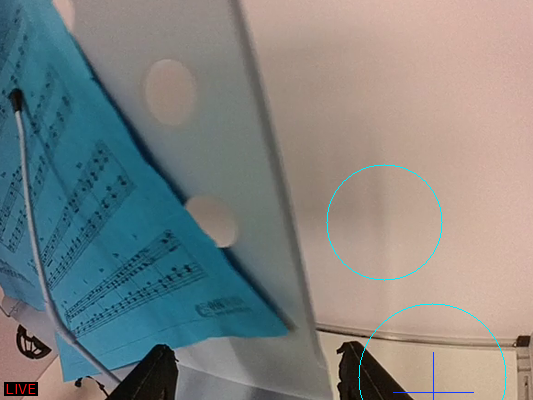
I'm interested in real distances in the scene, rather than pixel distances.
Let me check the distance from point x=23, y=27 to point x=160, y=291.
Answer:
That's roughly 0.136 m.
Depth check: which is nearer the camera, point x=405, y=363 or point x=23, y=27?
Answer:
Point x=23, y=27 is closer to the camera.
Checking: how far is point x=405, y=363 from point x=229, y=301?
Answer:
Somewhere around 0.586 m.
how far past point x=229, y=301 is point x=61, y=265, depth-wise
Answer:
Just about 0.049 m.
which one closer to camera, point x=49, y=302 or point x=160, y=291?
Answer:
That would be point x=49, y=302.
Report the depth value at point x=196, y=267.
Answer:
Around 0.115 m.
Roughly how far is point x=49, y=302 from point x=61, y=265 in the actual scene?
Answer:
Roughly 0.080 m in a straight line.
